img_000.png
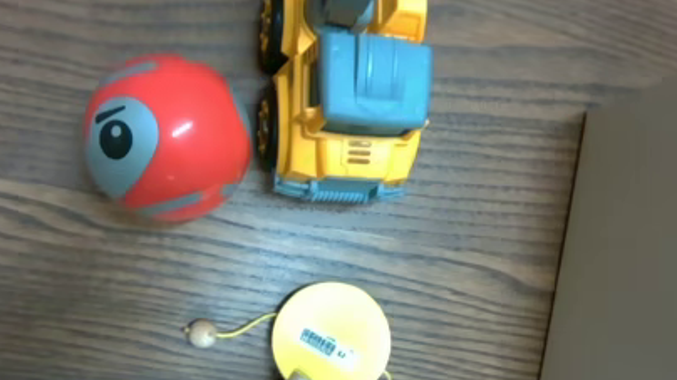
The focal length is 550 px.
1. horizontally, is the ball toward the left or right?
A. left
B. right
A
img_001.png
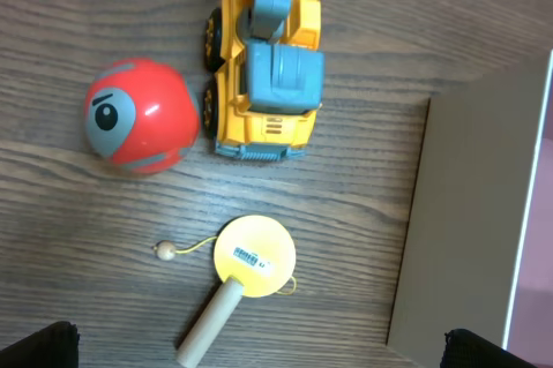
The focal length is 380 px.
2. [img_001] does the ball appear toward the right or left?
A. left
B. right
A
